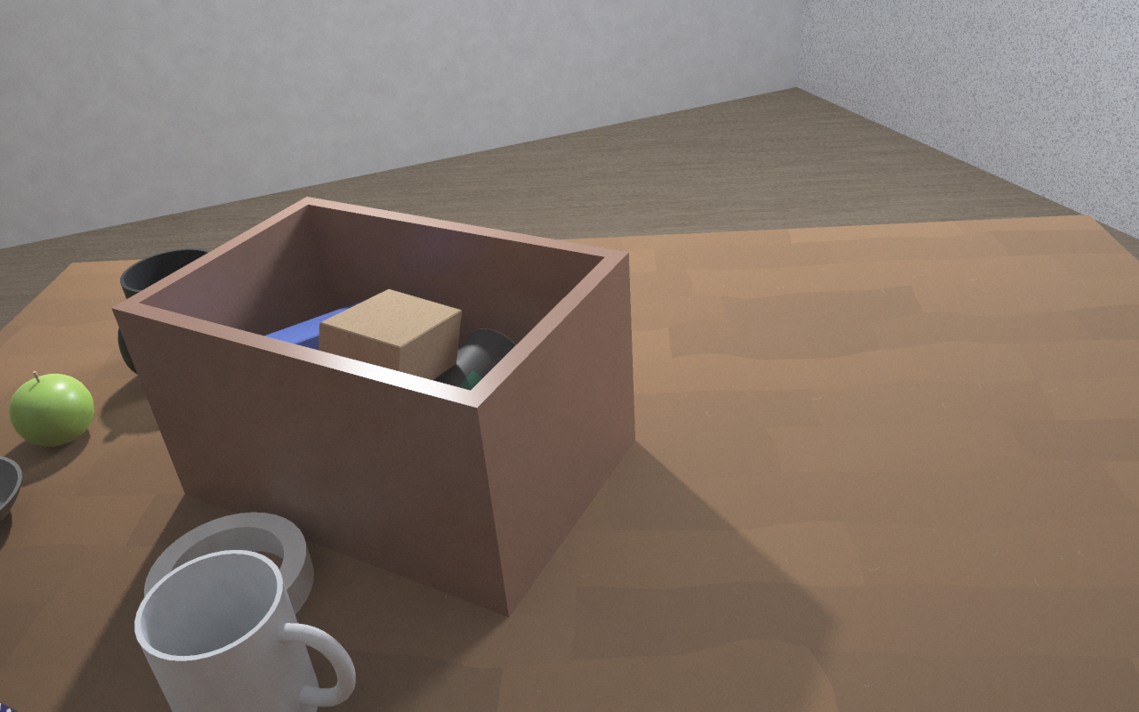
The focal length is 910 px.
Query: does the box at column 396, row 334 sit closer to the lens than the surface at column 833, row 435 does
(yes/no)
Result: Yes
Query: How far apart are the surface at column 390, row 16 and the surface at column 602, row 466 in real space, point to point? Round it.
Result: 327 centimeters
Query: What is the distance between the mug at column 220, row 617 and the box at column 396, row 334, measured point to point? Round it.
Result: 20 centimeters
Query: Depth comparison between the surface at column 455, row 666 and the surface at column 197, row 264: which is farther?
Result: The surface at column 197, row 264
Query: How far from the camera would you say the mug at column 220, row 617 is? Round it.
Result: 55 centimeters
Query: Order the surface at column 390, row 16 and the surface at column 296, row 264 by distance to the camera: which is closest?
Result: The surface at column 296, row 264
